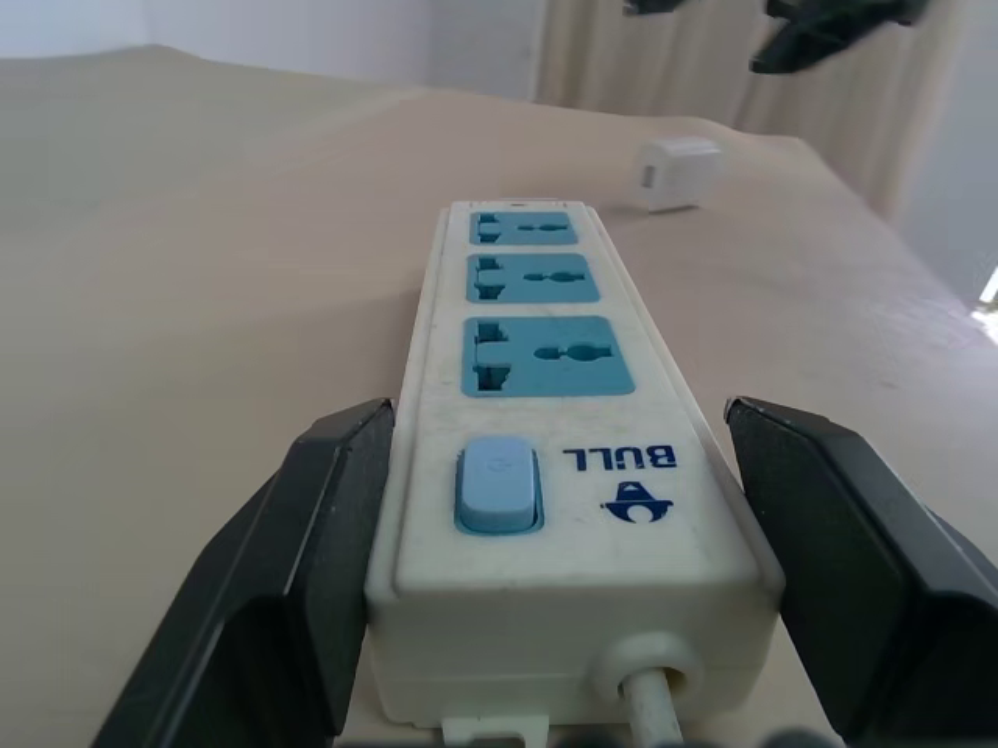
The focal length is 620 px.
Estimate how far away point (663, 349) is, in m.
0.139
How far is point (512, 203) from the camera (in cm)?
23.1
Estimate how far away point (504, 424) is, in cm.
11.1
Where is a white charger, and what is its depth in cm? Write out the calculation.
Pixel: (679, 169)
Edge pixels: (674, 137), (674, 209)
Apparent size = 209 - 137 = 72 px
Actual size ≈ 3.8 cm
Distance = focal length × actual size / apparent size = 620 × 3.8 / 72 = 32.7 cm
